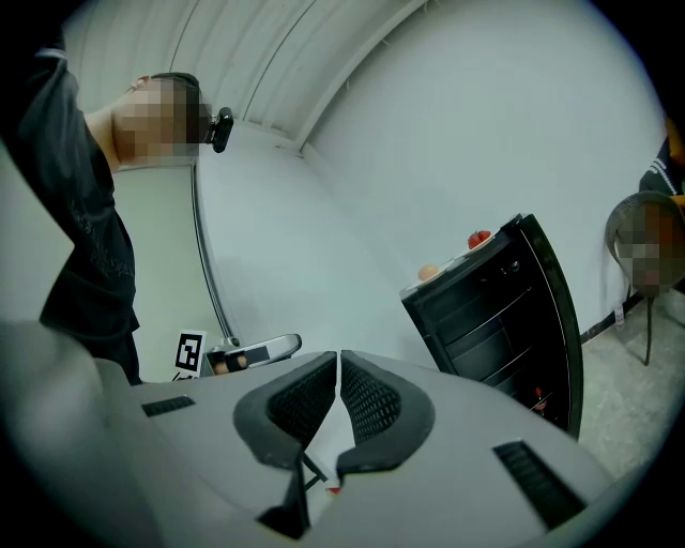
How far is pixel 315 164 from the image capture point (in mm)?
1422

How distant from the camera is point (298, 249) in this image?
826 mm

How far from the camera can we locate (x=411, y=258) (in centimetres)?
106.7

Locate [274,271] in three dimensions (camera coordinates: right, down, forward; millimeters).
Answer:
(-298, -11, 677)

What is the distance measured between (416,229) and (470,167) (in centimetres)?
52.0

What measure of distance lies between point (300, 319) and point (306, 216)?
2.238 ft

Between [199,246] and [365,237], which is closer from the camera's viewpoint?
[199,246]

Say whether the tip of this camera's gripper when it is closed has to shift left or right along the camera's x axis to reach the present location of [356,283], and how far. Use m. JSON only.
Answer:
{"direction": "right", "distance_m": 0.092}

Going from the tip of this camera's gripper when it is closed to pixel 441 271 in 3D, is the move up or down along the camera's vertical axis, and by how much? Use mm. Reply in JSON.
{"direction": "up", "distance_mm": 59}

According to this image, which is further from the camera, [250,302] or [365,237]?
[365,237]

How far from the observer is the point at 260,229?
2.445 feet

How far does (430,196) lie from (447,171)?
0.19 meters

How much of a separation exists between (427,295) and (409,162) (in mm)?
1013

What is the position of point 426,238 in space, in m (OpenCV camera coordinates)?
(0.549, -0.234, 0.980)

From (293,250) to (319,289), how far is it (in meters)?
0.24

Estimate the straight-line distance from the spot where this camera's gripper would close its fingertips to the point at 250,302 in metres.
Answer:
0.55

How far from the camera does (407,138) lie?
88.8cm

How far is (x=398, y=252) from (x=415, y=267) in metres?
0.16

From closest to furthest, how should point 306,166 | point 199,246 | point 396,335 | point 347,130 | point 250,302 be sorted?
point 250,302 < point 199,246 < point 396,335 < point 347,130 < point 306,166

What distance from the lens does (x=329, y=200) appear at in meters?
1.31

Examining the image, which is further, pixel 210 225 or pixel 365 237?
pixel 365 237

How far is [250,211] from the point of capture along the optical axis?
0.77 meters

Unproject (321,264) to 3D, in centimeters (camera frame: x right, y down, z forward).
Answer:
(-11.4, -4.8, 87.3)

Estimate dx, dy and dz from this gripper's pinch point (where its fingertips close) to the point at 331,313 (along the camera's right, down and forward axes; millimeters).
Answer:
(-46, 130, 635)

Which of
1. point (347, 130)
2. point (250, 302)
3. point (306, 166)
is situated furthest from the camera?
point (306, 166)

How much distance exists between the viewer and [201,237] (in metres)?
0.69

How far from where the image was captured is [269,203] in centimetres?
87.8
